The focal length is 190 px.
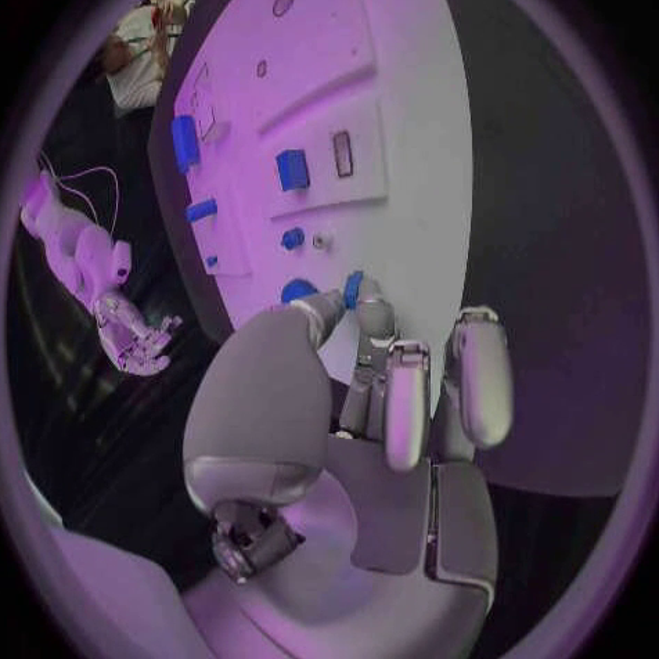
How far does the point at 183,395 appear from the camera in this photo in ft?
2.465

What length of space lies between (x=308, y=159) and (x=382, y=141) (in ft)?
0.177

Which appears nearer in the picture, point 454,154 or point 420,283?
point 454,154

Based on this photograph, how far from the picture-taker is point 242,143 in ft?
0.451

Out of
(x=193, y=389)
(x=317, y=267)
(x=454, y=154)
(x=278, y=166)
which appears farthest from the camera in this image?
(x=193, y=389)

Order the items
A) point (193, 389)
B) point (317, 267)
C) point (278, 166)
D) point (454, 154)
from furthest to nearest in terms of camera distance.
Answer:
point (193, 389)
point (317, 267)
point (278, 166)
point (454, 154)

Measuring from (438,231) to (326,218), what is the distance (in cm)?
8.2

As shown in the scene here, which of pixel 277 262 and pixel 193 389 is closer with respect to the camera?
pixel 277 262

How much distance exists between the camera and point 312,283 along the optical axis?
0.570ft

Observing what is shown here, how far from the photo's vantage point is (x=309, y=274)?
0.560 ft

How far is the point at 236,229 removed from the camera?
0.196m

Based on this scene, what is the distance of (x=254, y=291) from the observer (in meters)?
0.239

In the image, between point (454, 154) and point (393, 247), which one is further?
point (393, 247)

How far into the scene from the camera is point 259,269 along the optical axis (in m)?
0.210

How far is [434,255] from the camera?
4.15 inches

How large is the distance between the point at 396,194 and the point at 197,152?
0.268m

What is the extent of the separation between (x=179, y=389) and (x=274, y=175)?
103.1 centimetres

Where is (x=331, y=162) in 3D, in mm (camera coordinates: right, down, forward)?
(1, -88, 105)

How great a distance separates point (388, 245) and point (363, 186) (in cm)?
3.6

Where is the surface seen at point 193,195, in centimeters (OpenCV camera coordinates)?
(-22.6, -17.7, 22.9)

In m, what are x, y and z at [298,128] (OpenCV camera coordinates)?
(-0.023, -0.119, 0.106)

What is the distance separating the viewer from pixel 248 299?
259 mm

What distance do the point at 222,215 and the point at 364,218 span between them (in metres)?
0.186
